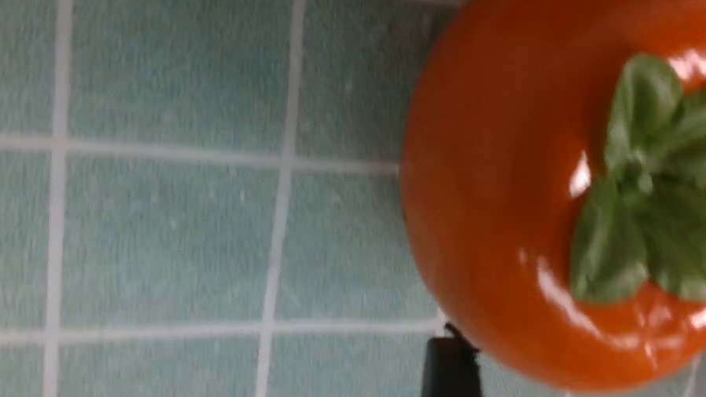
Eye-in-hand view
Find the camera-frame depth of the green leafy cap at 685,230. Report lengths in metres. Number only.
0.127
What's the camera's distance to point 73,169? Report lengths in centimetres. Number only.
14.5
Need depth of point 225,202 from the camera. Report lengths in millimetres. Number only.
158
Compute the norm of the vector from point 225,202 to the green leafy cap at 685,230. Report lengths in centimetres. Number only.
9.3
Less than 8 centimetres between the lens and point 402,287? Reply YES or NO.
NO
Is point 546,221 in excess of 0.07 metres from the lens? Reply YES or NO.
YES
